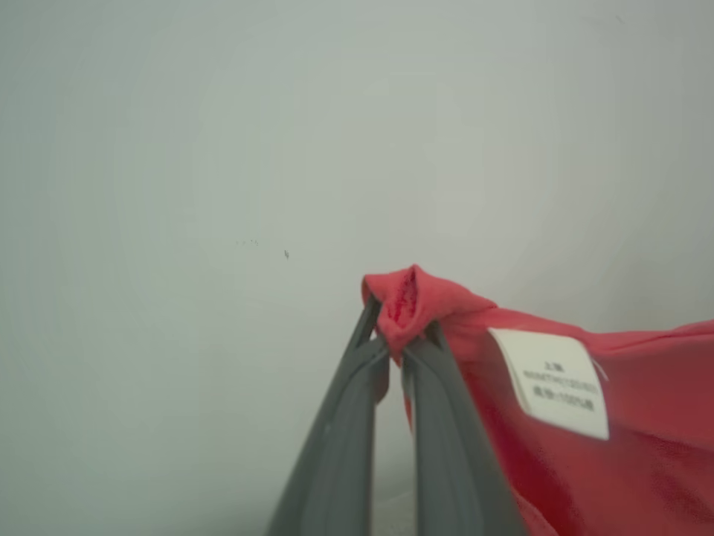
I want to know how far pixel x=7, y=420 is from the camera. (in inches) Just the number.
13.4
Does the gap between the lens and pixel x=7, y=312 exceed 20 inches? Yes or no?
No.
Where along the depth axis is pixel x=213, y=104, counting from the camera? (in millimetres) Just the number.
346
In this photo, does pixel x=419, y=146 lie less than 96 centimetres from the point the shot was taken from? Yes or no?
Yes.
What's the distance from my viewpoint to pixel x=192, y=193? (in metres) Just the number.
0.355
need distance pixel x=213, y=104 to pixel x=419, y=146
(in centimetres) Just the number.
21.7
